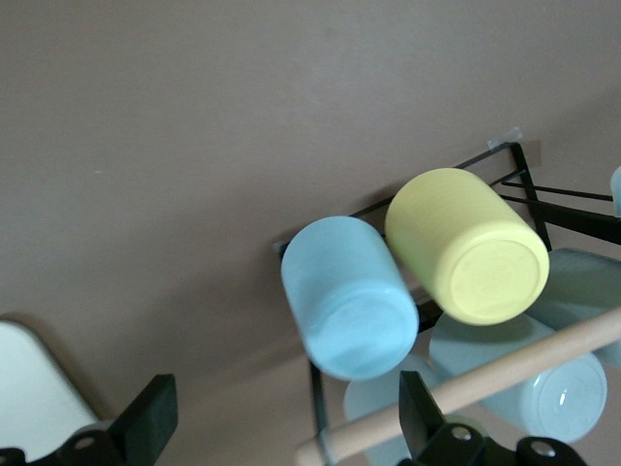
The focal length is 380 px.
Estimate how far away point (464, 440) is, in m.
0.101
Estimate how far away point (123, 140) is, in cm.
30.7
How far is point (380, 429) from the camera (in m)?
0.178
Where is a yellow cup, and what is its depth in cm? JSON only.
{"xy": [477, 257], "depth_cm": 18.0}
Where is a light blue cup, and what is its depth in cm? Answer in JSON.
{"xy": [354, 311], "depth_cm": 18.6}
